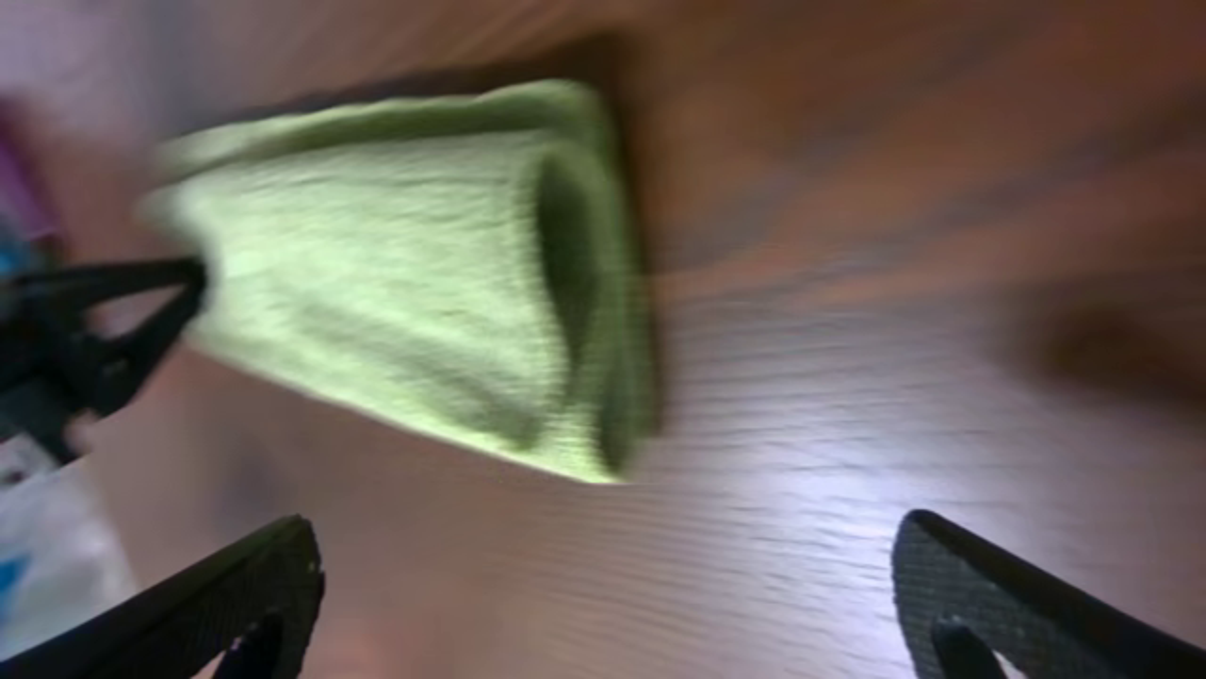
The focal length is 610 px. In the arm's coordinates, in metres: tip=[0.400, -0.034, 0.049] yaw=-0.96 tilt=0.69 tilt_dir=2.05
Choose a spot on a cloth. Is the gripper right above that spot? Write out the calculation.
Cloth: pixel (404, 225)
Going straight down, the gripper lands at: (767, 422)
Gap right in the image: about -0.096 m
Gap up in the image: about 0.038 m
Image right, in the arm's axes = (cos(yaw), sin(yaw)) = (cos(-0.96), sin(-0.96)) = (0.574, -0.819)
Image up, in the arm's axes = (-sin(yaw), cos(yaw)) = (0.819, 0.574)
Move = gap right * image right + gap up * image up = -0.096 * (0.574, -0.819) + 0.038 * (0.819, 0.574) = (-0.024, 0.100) m
Target = tip + move = (0.400, -0.034) + (-0.024, 0.100) = (0.376, 0.066) m
Length of the move = sqrt((-0.024)^2 + 0.100^2) = 0.103 m
Lined up (within 0.02 m)? 0.103 >= 0.02, so no
